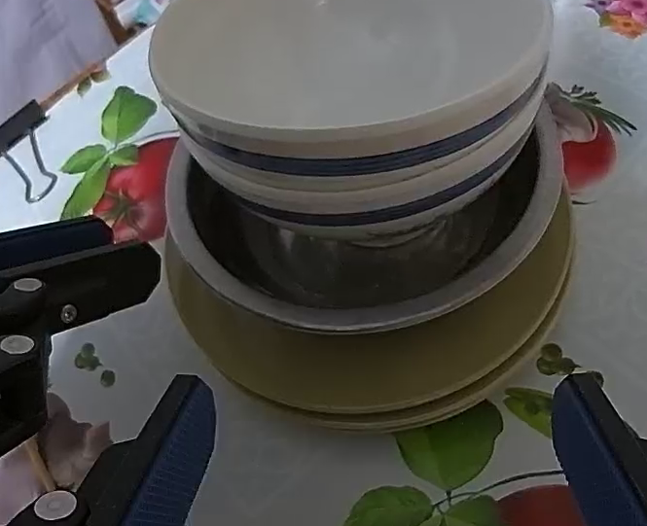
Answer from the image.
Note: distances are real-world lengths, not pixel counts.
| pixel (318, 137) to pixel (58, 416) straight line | 175 mm |
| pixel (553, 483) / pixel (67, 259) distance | 160 mm |
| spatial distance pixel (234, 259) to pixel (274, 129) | 79 mm |
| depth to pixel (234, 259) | 197 mm |
